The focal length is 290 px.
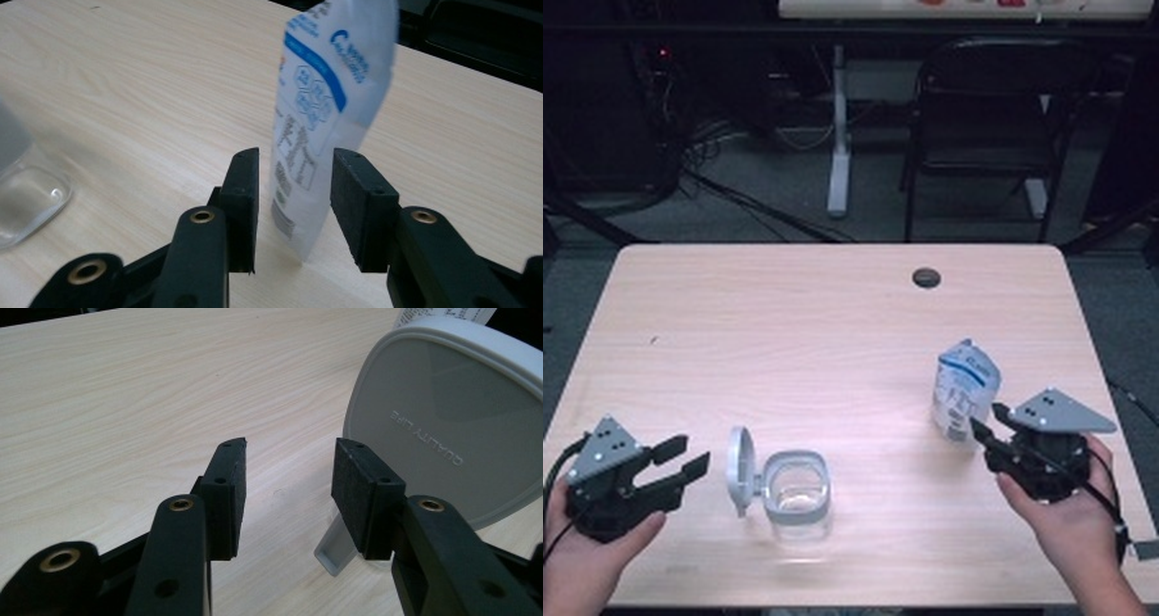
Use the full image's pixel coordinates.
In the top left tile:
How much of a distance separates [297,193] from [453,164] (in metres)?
0.225

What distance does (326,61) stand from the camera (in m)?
0.130

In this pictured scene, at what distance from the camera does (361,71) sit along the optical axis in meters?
0.121

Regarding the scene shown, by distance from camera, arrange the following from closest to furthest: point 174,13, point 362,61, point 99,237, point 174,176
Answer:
point 362,61 → point 99,237 → point 174,176 → point 174,13

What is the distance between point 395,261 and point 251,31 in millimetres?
450

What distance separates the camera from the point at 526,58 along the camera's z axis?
0.889 m

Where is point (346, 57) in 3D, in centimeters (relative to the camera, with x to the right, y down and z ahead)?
(3.3, -4.2, 12.3)

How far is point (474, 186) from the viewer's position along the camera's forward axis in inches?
11.48

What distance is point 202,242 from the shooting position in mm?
61

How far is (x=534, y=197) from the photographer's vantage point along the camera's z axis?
0.290 metres

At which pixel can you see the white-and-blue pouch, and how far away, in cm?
[322, 121], 14.0 cm

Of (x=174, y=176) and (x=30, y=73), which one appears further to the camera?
(x=30, y=73)

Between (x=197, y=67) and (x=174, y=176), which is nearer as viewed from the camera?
(x=174, y=176)

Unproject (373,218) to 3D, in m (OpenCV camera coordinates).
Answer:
(0.027, 0.017, 0.075)

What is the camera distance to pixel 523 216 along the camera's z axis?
27.5 centimetres

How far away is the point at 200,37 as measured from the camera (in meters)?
0.432

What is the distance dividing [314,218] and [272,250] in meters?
0.064

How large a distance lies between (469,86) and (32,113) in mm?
557
